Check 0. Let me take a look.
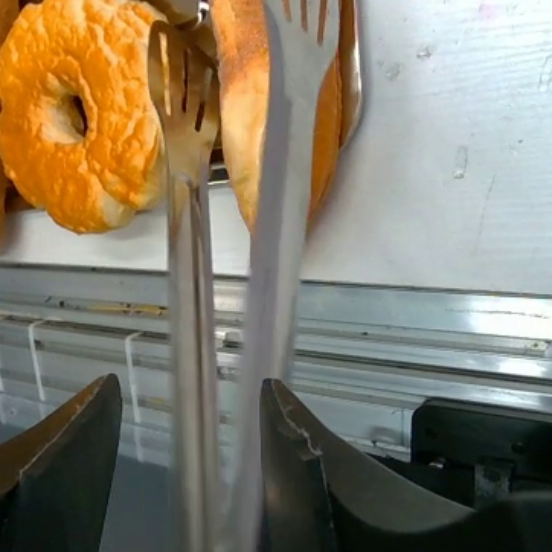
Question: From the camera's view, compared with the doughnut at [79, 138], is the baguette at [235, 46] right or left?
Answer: Right.

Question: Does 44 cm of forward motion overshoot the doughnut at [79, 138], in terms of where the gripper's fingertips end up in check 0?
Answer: Yes.

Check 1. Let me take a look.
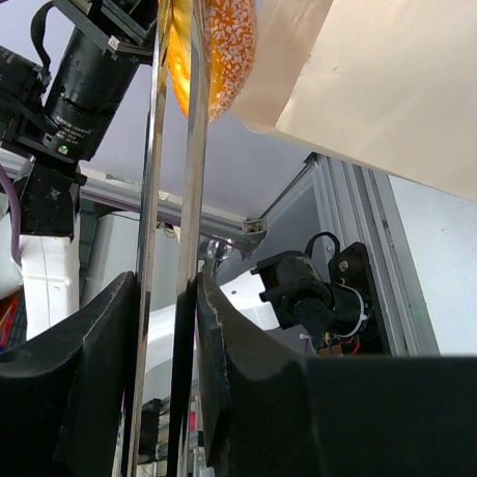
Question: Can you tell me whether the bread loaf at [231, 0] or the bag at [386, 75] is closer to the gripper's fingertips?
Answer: The bread loaf.

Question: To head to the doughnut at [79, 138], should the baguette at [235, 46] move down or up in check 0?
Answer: Down.

